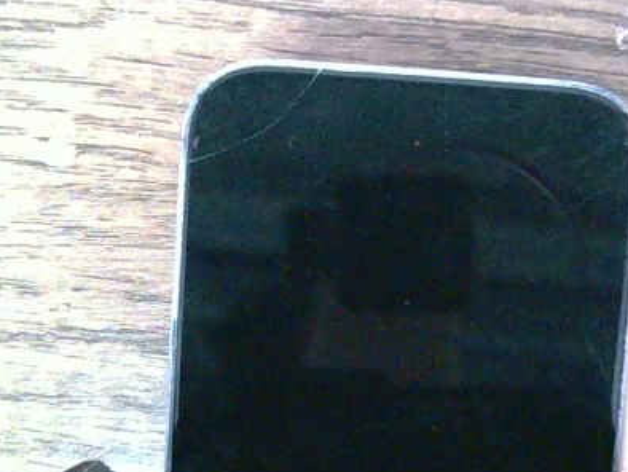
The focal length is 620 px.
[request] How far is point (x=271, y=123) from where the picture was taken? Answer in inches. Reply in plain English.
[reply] From the lens, point (x=271, y=123) is about 3.8 in away.
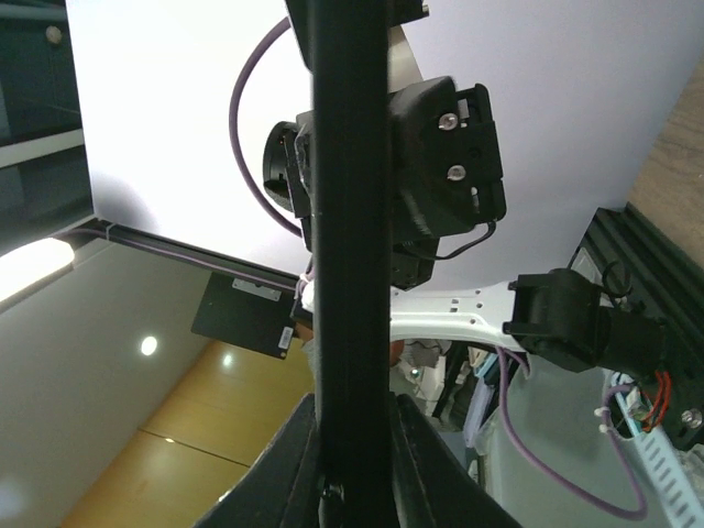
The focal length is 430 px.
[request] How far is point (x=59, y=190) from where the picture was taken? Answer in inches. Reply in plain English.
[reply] From the lens, point (x=59, y=190) is about 104.8 in away.
